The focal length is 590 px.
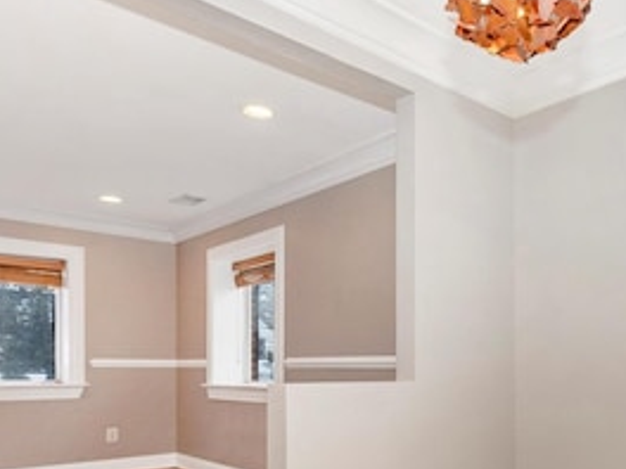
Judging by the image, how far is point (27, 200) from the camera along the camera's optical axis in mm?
5717

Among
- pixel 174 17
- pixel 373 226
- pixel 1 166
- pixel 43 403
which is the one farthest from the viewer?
pixel 43 403

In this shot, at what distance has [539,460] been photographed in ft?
8.25

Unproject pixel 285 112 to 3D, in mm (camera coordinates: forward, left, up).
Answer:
(3597, 86, 620)

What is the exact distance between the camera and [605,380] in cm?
229

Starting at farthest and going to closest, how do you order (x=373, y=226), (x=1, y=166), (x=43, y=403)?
(x=43, y=403)
(x=1, y=166)
(x=373, y=226)

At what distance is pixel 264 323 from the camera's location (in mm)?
5416

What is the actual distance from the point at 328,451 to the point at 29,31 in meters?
2.11

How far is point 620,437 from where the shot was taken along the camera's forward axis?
2187 mm

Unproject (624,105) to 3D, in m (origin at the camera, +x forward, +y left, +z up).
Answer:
(2.46, -1.34, 0.57)

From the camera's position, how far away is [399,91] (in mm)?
2689

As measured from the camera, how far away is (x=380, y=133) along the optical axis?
380 centimetres

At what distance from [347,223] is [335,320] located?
65cm

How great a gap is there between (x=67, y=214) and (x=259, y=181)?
210 cm

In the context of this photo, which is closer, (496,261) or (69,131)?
(496,261)

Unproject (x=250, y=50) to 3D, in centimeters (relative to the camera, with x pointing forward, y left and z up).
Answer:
(250, 17, 63)

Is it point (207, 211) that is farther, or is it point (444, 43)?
point (207, 211)

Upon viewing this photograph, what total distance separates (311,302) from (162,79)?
1.69m

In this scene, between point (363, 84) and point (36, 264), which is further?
point (36, 264)

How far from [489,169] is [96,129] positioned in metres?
2.33

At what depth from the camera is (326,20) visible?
8.18 feet

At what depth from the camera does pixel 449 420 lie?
2495 millimetres

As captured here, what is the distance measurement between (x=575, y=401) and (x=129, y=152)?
3229 mm
